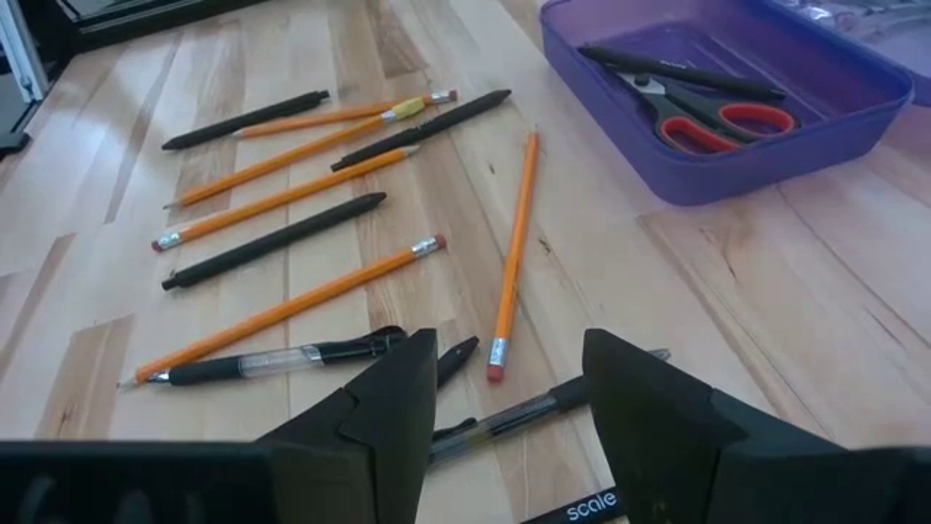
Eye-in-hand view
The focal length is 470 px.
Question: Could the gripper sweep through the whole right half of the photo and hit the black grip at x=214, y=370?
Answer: No

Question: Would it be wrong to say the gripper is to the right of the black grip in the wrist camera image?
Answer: No

